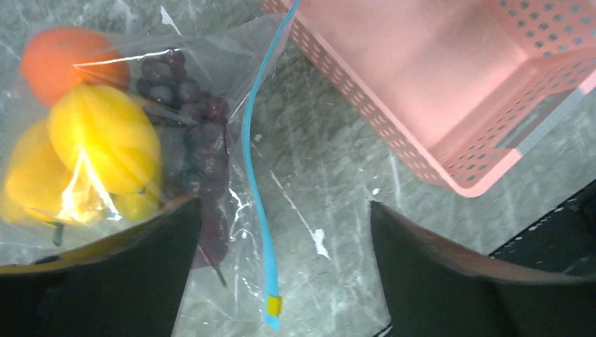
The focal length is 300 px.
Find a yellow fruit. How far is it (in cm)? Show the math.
Location: (102, 131)
Edge pixels: (83, 161), (138, 106)
Size in the image = √((138 − 83)² + (161 − 106)²) = 78 px
Physical size ≈ 5.6 cm
Distance = focal length × physical size ÷ size in the image = 300 × 5.6 ÷ 78 = 21.5 cm
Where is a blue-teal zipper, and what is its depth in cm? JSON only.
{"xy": [272, 288], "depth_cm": 23.3}
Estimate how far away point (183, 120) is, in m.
0.257
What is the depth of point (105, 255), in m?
0.080
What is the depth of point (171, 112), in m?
0.253
